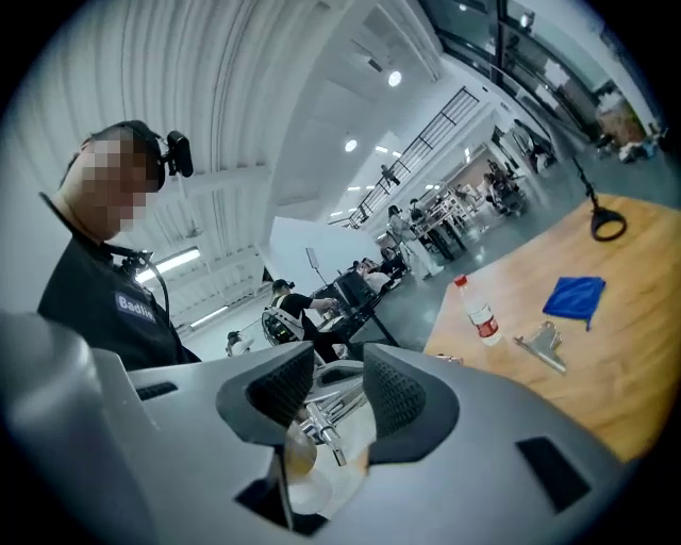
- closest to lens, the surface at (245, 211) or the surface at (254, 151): The surface at (254, 151)
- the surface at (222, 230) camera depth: 2.3 m
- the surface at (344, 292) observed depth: 3.5 m
